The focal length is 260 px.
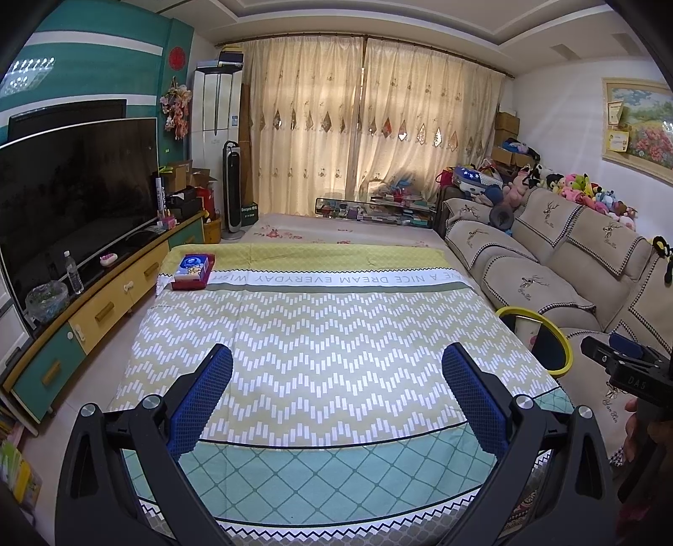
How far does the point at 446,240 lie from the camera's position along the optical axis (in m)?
2.210

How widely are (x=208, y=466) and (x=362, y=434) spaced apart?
6.09 inches

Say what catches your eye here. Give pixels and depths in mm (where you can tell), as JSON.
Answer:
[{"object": "blue tissue pack", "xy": [192, 271], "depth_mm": 415}, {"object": "water bottle", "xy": [74, 273]}, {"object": "bin", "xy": [564, 349]}, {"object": "glass table", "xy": [374, 208]}, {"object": "TV", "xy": [72, 198]}]

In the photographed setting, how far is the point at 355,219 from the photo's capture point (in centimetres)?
264.4

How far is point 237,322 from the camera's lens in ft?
1.157

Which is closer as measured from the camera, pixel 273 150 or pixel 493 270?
pixel 493 270

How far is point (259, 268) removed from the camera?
48.4 cm

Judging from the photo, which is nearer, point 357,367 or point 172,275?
point 357,367

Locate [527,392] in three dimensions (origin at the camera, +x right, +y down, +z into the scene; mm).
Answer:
(263, 158, 254)

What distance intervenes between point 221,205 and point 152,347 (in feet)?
8.055

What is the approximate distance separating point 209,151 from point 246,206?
763 millimetres

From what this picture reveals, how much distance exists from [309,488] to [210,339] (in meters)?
0.230

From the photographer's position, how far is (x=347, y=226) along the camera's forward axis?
8.063 ft

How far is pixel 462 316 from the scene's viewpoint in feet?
1.325

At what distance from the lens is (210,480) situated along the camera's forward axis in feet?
0.515

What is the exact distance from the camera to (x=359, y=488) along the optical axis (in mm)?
171

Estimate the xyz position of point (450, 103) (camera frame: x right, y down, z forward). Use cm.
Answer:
(132.0, -197.8, 223.0)

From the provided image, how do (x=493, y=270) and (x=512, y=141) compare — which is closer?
(x=493, y=270)
